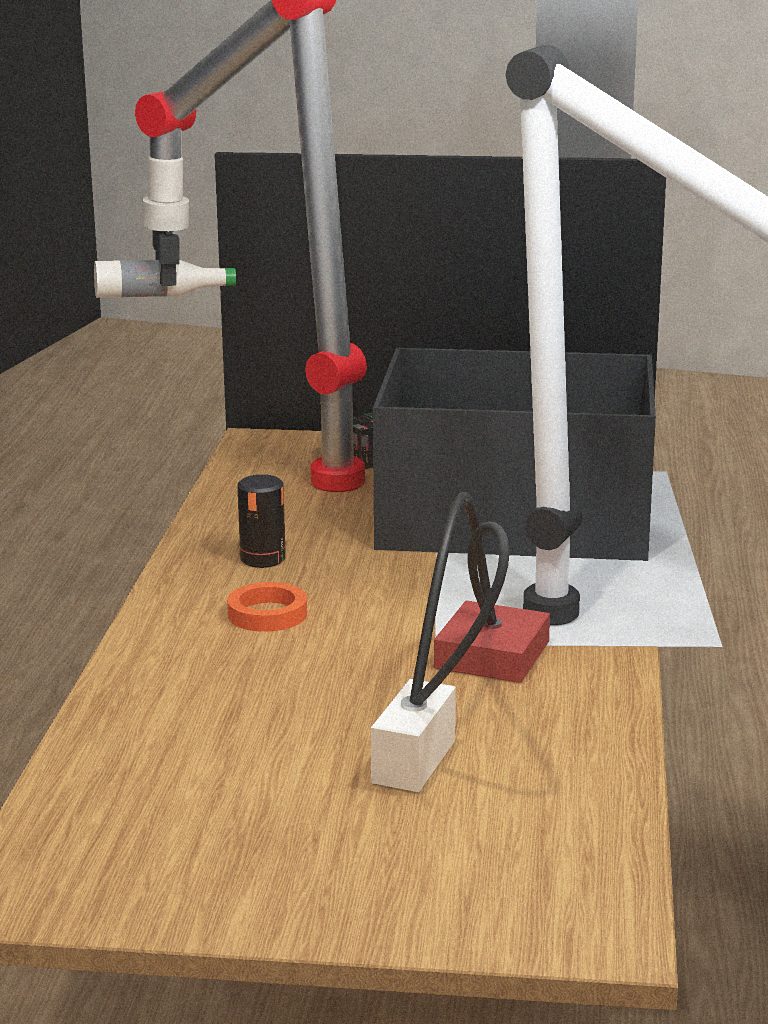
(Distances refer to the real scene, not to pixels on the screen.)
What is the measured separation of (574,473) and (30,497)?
2593 mm

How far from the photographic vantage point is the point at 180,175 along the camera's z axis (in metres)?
2.900

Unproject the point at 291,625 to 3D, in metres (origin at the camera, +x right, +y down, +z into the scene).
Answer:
(-0.124, 0.152, 2.401)

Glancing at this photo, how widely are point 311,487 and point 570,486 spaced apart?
1.625ft

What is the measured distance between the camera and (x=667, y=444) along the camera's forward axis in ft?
17.069

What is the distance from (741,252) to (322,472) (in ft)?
10.365

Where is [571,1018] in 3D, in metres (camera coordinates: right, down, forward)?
(0.290, 0.785, 2.779)

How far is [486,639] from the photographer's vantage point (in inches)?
89.09

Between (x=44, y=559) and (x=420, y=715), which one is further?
(x=44, y=559)

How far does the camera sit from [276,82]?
5966 millimetres

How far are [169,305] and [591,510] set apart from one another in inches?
158.63

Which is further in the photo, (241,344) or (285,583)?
(241,344)

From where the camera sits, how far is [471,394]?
2844 mm

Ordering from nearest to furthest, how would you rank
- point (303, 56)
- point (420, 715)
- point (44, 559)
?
point (420, 715) → point (303, 56) → point (44, 559)

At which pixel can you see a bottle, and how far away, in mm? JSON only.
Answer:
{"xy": [149, 278], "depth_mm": 2945}

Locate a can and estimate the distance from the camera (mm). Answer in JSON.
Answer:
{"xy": [261, 520], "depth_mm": 2555}

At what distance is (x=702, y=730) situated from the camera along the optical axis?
3625mm

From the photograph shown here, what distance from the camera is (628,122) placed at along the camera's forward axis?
212.7 cm

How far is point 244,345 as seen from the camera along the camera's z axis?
3133 mm
